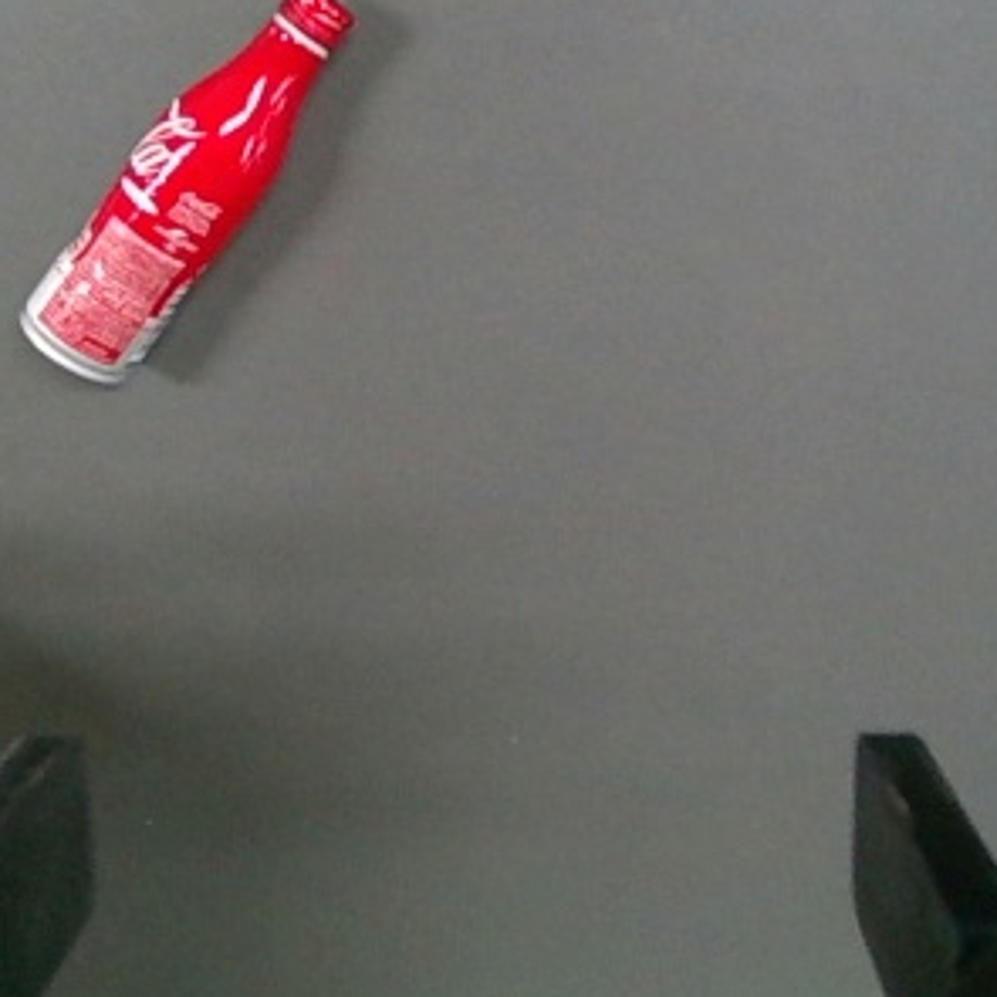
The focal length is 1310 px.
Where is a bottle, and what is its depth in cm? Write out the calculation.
Position in the image: (190, 184)
Endpoints: (140, 140), (246, 218)
Apparent size = √((246 - 140)² + (218 - 140)²) = 132 px
Real size ≈ 5.3 cm
Depth = focal length · real size / apparent size = 1310 · 5.3 / 132 = 52.6 cm
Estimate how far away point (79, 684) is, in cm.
60.4
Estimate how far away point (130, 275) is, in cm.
53.7
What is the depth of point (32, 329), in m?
0.562
